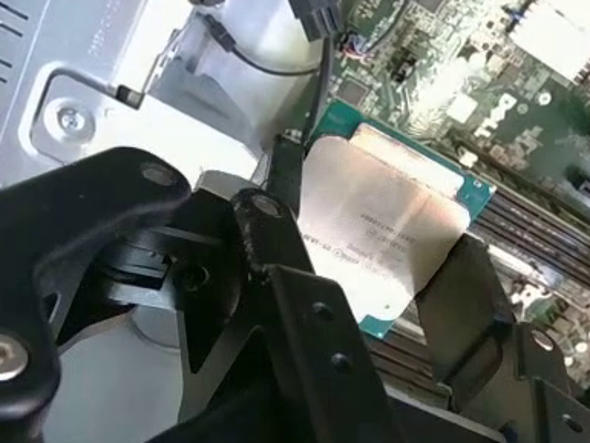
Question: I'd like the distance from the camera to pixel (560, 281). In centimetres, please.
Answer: 36.3

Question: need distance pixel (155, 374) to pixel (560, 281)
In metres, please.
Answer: 0.245

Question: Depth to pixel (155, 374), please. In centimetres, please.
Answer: 32.5

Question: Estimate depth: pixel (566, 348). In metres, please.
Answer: 0.386

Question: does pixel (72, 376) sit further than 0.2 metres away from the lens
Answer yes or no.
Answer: yes

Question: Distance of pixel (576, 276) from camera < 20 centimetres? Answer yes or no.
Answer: no

